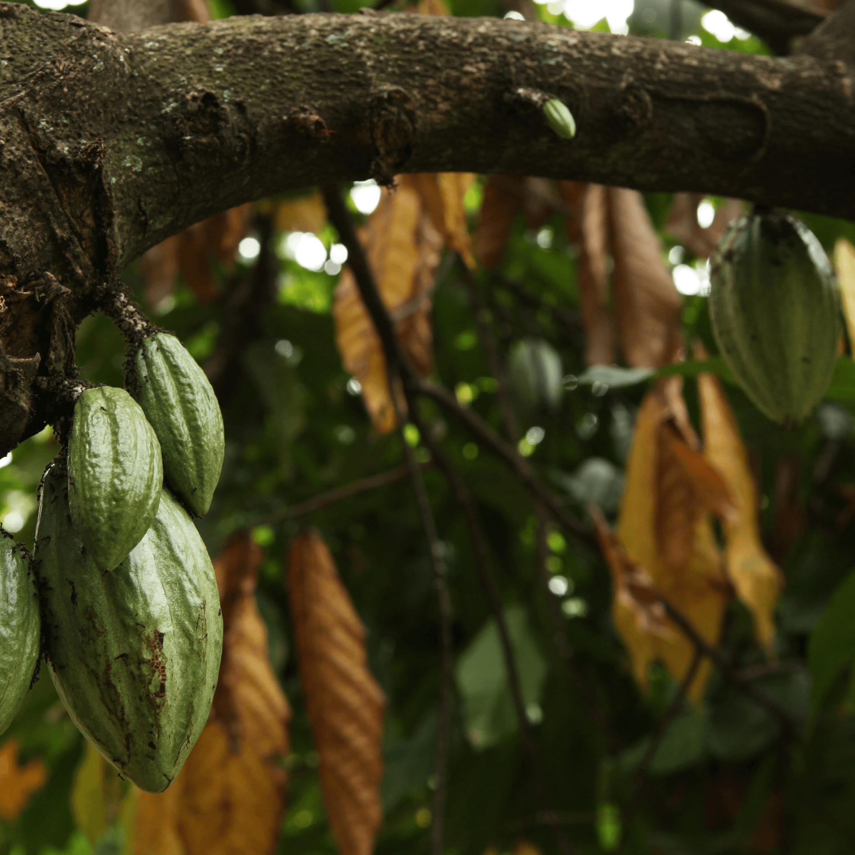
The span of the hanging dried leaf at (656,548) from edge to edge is 8cm.
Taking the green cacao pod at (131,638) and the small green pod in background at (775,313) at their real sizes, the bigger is the green cacao pod.
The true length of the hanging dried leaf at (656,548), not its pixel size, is 26cm.
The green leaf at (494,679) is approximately 8cm in width.
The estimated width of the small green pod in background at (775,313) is 8cm.
